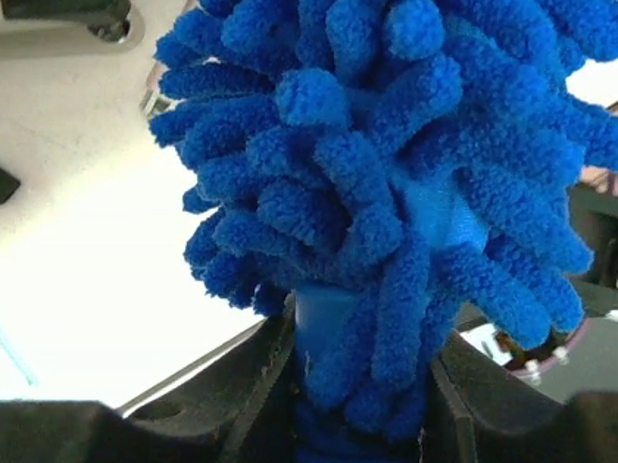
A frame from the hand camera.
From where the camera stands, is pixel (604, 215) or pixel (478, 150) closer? pixel (478, 150)
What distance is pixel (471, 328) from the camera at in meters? 0.444 meters
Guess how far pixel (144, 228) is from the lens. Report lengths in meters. 0.401 meters
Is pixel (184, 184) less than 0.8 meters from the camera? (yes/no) yes
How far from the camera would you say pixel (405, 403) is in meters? 0.099 meters
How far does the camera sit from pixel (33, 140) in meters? 0.389 meters
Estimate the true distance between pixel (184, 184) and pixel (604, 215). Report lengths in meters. 0.268 meters
